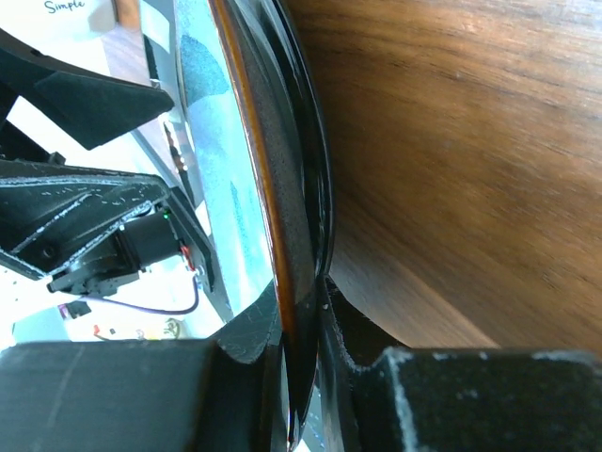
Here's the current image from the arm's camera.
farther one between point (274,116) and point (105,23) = point (105,23)
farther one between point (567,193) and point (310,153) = point (310,153)
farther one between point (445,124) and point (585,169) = point (445,124)
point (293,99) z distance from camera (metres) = 0.127
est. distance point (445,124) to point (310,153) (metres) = 0.046
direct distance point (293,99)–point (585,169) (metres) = 0.087
